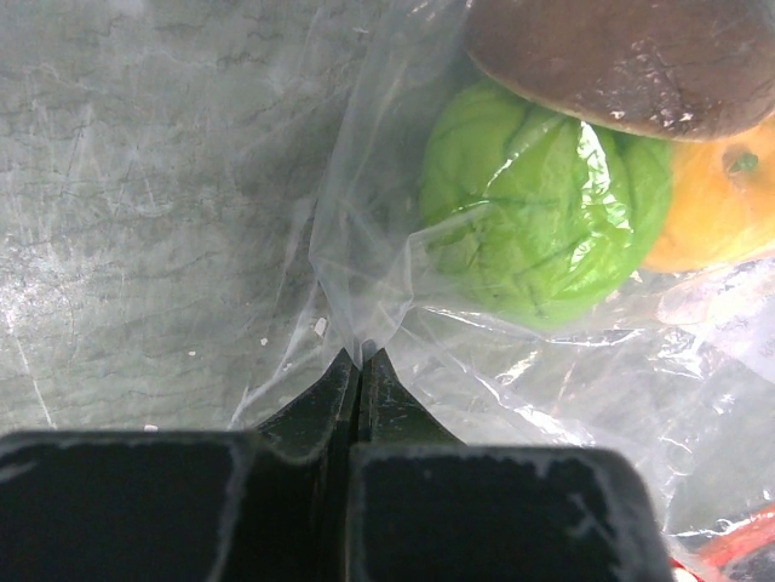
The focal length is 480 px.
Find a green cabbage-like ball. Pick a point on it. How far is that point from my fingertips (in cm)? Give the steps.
Where the fingertips would meet: pixel (390, 354), depth ~ 14.9 cm
Green cabbage-like ball: pixel (545, 203), depth ~ 11.2 cm
Forward = object depth - fingertip depth = 11.2 - 14.9 = -3.7 cm
Right of the fingertips ~ 3.7 cm
Down from the fingertips ~ -4.0 cm
Straight-line distance = sqrt(forward**2 + right**2 + down**2) = sqrt((-3.7)**2 + 3.7**2 + (-4.0)**2) = 6.6 cm
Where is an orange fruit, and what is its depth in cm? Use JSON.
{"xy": [722, 209], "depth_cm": 13.7}
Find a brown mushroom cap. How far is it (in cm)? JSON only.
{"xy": [673, 69], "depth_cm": 9.8}
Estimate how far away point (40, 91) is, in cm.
10.8
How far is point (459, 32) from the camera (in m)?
0.134
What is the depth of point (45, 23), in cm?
10.3
